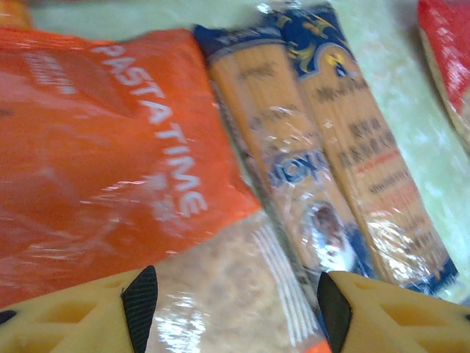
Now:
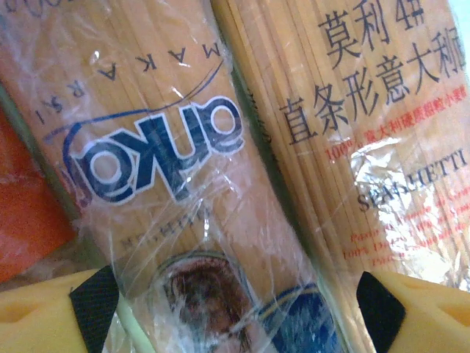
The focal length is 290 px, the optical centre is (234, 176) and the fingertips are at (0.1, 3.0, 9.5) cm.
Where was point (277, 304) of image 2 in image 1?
[350, 229]
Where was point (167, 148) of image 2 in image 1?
[312, 164]
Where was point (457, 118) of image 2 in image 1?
[398, 160]
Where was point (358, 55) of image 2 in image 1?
[363, 138]
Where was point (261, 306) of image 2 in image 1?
[344, 227]
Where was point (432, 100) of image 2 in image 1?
[388, 154]
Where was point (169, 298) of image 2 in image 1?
[313, 220]
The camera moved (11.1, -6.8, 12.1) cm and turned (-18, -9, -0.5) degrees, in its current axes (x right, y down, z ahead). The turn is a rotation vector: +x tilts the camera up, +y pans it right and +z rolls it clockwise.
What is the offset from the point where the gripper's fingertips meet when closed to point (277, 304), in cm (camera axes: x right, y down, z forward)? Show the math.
Match in image 1: (350, 229)
Lens distortion: small
Corrected for the turn = (350, 229) rotated by (18, 9, 0.5) degrees = (406, 139)
Parallax in y = 139 - 304 = -165 px
Pixels from centre = 139 - 176 = -37 px
Depth = (focal length × move down - pixels from centre × move ahead) / parallax = (290 × (-6.8) - (-37) × 12.1) / (-165) = (-1972 - (-447.7)) / (-165) = -1524.3 / (-165) = 9.2 cm
Right of the camera = (x - centre x) × depth / focal length = (277 - 234) × 9.2 / 290 = 1.4 cm
Down from the camera = (y - centre y) × depth / focal length = (304 - 176) × 9.2 / 290 = 4.1 cm
Offset = (right, down, depth) - fingertips = (1.4, 4.1, 9.2) - (0.1, 3.0, 9.5) = (1.3, 1.1, -0.3) cm
Between the fingers? yes
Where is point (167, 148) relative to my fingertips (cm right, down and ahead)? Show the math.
Match in image 1: (312, 164)
Lens distortion: small
Corrected for the turn = (312, 164) rotated by (18, 9, 0.5) degrees = (372, 65)
Parallax in x = 372 - 167 = 205 px
Pixels from centre = 372 - 234 = 138 px
Depth = (focal length × move right - pixels from centre × move ahead) / parallax = (290 × 11.1 - 138 × 12.1) / 205 = (3219 - 1669.8) / 205 = 1549.2 / 205 = 7.6 cm
Right of the camera = (x - centre x) × depth / focal length = (167 - 234) × 7.6 / 290 = -1.8 cm
Down from the camera = (y - centre y) × depth / focal length = (148 - 176) × 7.6 / 290 = -0.7 cm
Offset = (right, down, depth) - fingertips = (-1.8, -0.7, 7.6) - (0.1, 3.0, 9.5) = (-1.9, -3.7, -1.9) cm
Between the fingers? no
